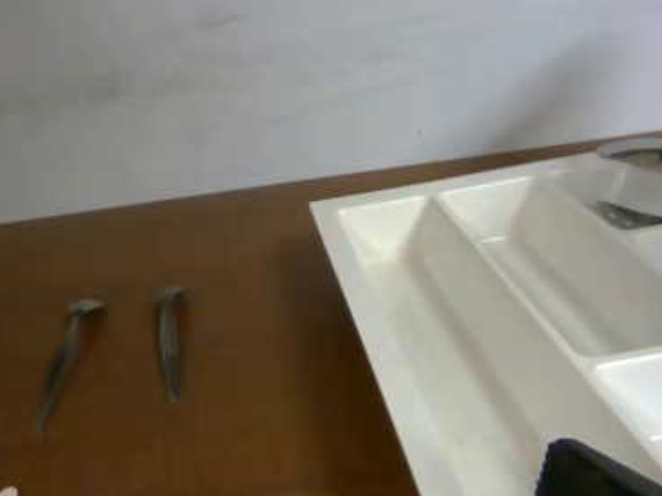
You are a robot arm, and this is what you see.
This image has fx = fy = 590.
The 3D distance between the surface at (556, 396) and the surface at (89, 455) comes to 253 millimetres.
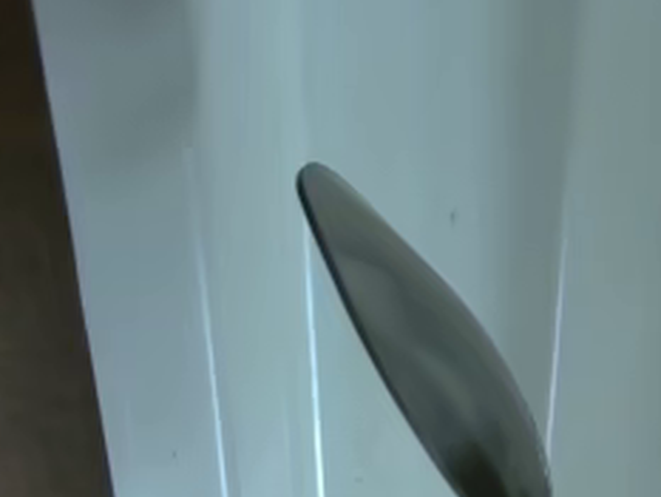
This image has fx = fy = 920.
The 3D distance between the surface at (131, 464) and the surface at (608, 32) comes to 107 millimetres.
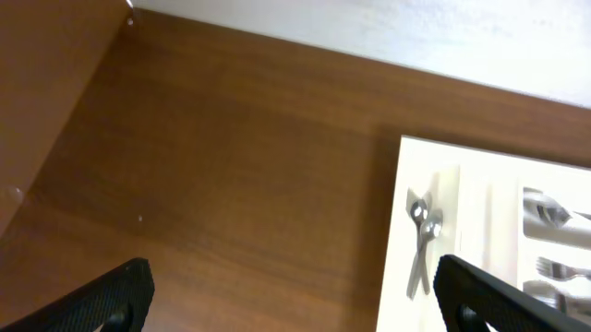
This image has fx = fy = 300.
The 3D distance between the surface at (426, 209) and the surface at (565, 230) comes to 206 millimetres.
